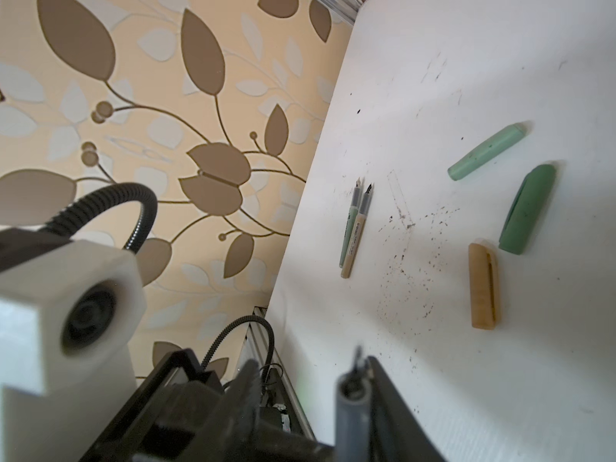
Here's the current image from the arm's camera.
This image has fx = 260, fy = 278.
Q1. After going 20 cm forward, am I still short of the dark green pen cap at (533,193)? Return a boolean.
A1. false

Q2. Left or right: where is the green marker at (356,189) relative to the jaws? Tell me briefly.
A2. The green marker at (356,189)? right.

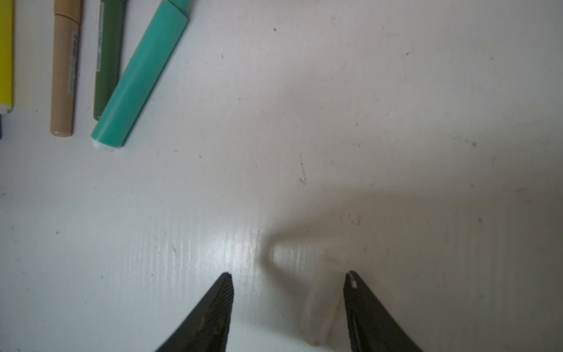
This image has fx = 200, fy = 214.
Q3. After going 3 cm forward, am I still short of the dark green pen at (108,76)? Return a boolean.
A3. true

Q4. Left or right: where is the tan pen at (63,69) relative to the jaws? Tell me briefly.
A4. The tan pen at (63,69)? left.

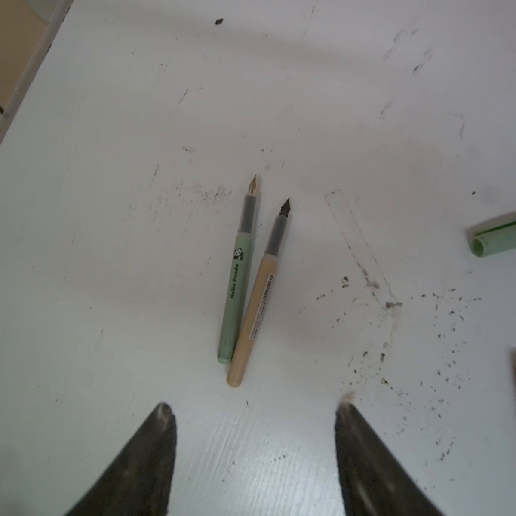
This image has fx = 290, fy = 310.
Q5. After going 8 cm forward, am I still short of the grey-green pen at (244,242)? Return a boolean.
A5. true

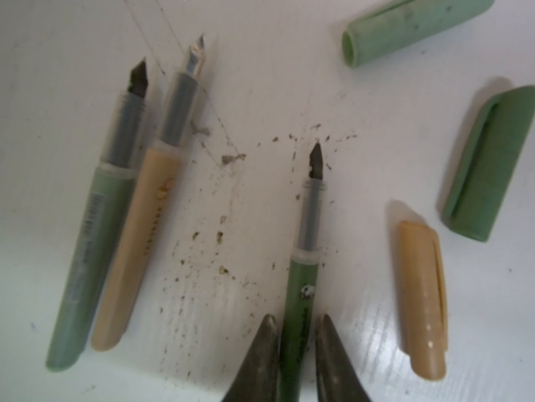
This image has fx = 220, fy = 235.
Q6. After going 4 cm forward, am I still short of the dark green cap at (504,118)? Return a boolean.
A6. false

